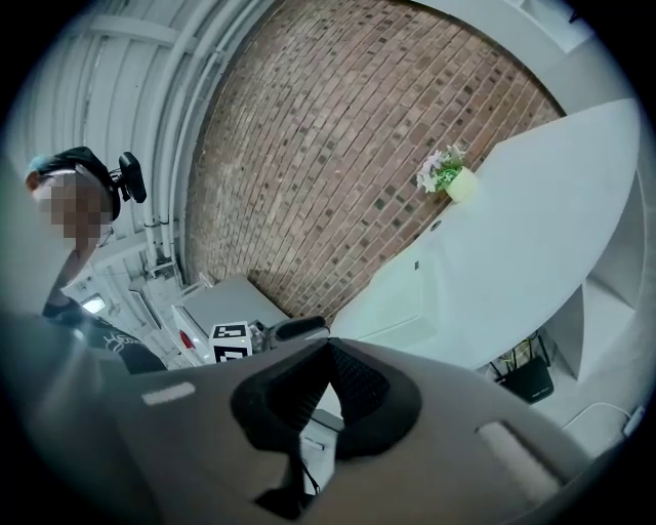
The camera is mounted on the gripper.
Input: Is distance camera to the spot at pixel (434, 134) smaller than 0.2 meters?
Output: no
Input: What's the as-the-crow-flies distance from the spot at pixel (419, 177) to the folder located at (395, 307)?
Output: 0.495 meters
Input: Report the depth value at the folder located at (395, 307).
Output: 0.308 meters
